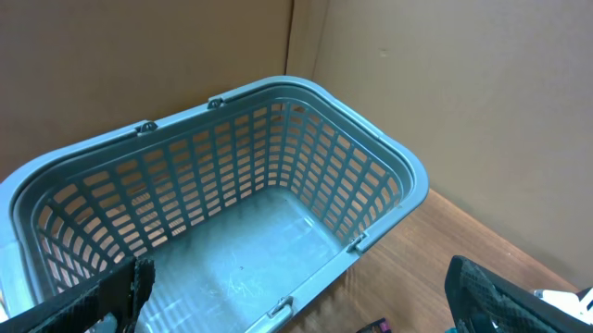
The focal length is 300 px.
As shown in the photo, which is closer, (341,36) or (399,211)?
(399,211)

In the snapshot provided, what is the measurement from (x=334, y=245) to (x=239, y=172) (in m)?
0.23

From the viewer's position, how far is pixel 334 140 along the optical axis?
49.1 cm

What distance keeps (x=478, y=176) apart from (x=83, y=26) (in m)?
0.79

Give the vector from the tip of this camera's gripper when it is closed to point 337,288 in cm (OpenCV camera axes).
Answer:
(7.6, 19.1, 46.1)

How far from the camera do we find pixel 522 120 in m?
0.56

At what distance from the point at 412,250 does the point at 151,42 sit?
63.9cm

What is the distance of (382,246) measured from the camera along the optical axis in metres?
0.63

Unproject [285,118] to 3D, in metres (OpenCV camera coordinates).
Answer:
(-0.020, -0.087, 0.542)

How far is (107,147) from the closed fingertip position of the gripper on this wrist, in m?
0.36

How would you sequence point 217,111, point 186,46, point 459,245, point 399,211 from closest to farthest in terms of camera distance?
point 399,211, point 217,111, point 186,46, point 459,245

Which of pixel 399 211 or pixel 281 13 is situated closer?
pixel 399 211

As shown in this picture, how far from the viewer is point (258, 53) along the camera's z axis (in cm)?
68.2

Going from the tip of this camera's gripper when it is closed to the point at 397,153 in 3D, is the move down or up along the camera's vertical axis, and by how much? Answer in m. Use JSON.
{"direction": "up", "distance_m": 0.053}

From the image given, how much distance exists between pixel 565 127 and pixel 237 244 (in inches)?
24.52

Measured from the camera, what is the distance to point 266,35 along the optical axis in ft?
2.19

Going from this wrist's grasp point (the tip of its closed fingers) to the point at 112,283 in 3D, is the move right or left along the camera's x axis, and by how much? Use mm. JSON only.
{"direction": "left", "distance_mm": 49}

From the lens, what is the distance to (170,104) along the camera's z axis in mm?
610

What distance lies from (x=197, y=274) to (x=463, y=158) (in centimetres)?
60.7

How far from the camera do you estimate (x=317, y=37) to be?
778 millimetres

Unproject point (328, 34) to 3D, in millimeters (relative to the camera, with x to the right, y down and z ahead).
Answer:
(80, -340, 767)

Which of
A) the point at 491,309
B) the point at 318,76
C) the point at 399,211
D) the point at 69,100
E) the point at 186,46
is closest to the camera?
the point at 491,309

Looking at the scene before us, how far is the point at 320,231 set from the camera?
600 millimetres

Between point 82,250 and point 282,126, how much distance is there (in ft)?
1.16

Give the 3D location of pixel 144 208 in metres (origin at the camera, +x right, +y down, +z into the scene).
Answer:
(-0.234, 0.063, 0.457)

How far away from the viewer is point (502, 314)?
0.07 metres

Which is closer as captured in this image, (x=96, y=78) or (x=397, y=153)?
(x=397, y=153)
